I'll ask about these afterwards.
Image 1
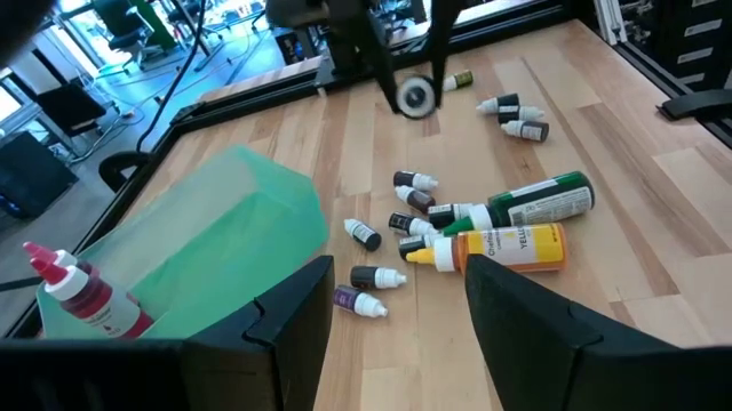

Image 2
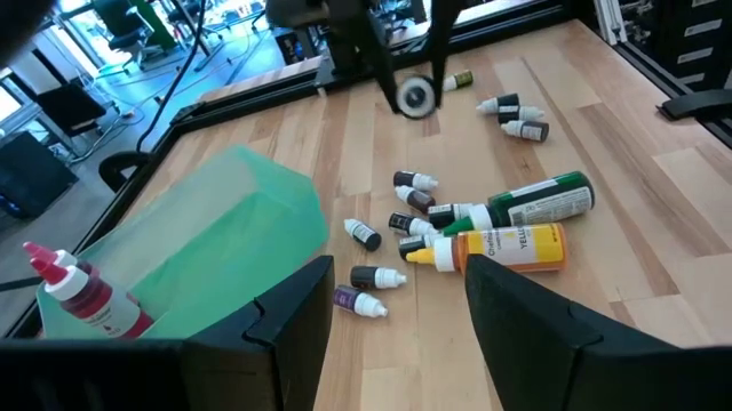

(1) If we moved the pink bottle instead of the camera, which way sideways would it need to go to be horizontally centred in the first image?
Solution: right
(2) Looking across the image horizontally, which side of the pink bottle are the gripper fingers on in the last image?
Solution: right
